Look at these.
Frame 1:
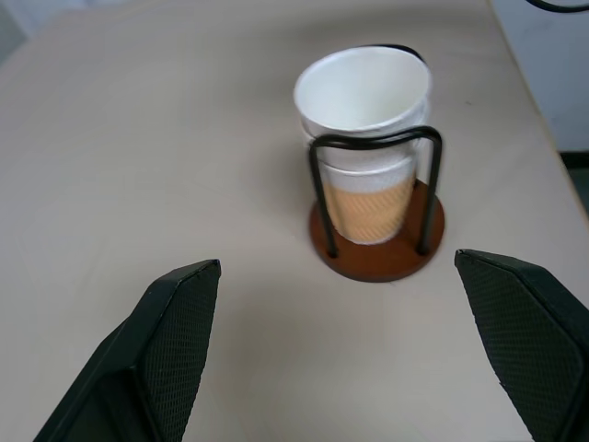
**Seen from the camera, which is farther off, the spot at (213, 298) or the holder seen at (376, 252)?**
the holder seen at (376, 252)

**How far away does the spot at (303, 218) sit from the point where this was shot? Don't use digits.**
thirty centimetres

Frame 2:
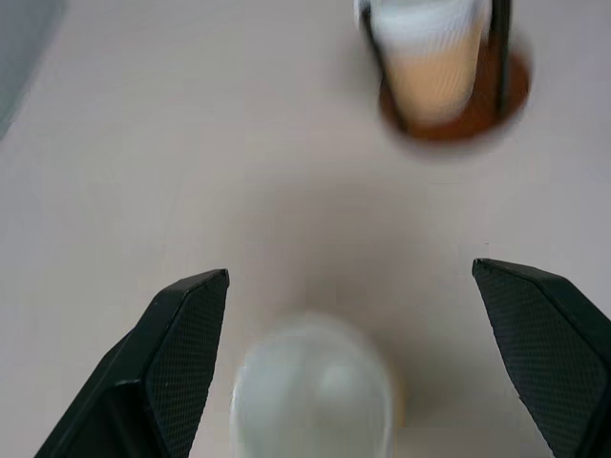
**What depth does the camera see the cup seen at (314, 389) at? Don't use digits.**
twenty-two centimetres

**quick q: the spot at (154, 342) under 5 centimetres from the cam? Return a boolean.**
false

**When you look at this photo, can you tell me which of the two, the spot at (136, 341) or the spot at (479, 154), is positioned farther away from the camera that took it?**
the spot at (479, 154)

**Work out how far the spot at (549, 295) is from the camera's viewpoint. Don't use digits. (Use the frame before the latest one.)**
seven centimetres

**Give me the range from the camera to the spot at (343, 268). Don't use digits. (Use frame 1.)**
twenty-six centimetres

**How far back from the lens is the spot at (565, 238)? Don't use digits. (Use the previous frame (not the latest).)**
twenty-six centimetres

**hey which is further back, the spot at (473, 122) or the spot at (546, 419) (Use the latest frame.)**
the spot at (473, 122)

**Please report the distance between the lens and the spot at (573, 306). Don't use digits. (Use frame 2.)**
seven centimetres

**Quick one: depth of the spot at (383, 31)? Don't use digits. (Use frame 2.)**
twenty centimetres

